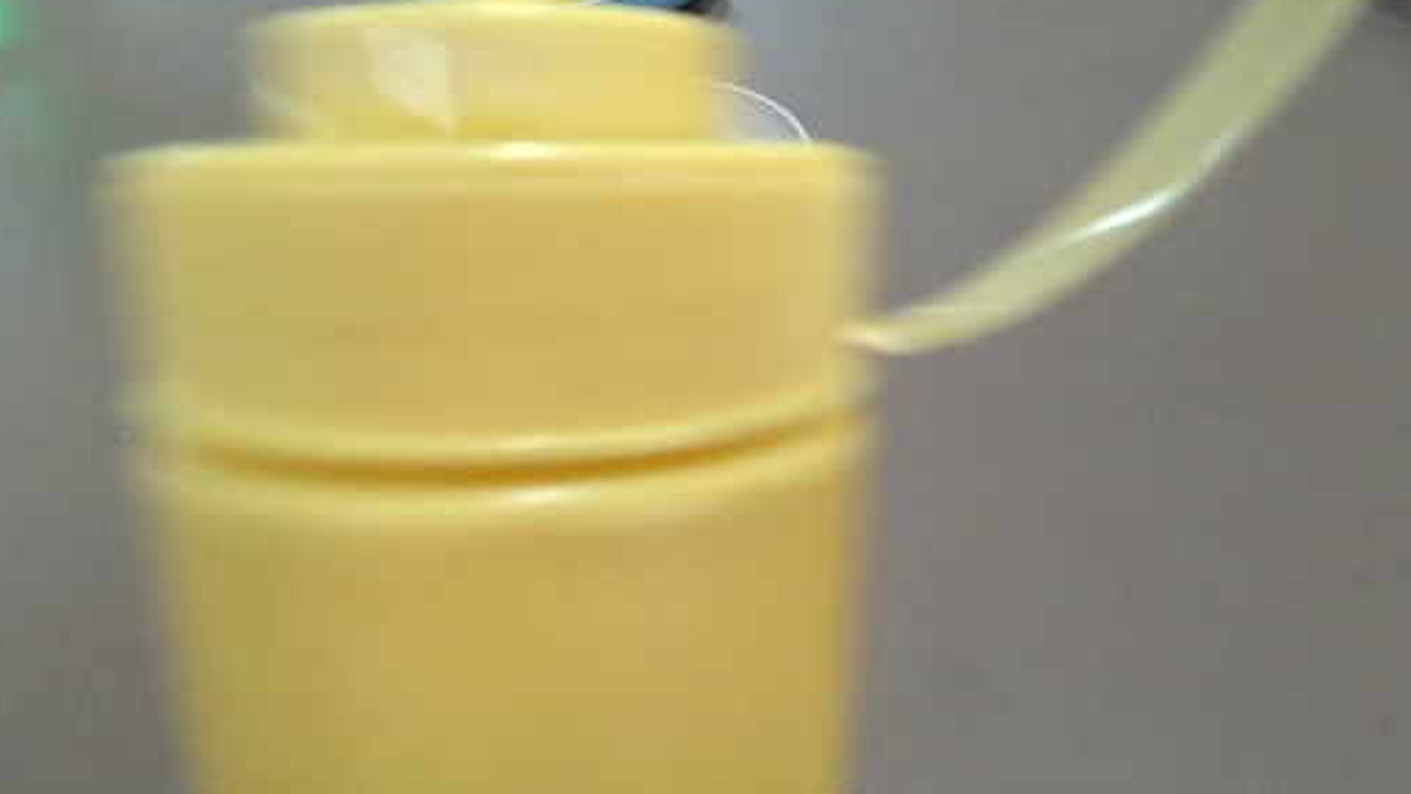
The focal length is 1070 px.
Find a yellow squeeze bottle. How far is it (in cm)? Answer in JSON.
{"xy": [499, 391], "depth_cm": 9.2}
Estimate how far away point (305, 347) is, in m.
0.092
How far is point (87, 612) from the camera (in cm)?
28.3
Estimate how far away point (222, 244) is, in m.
0.091
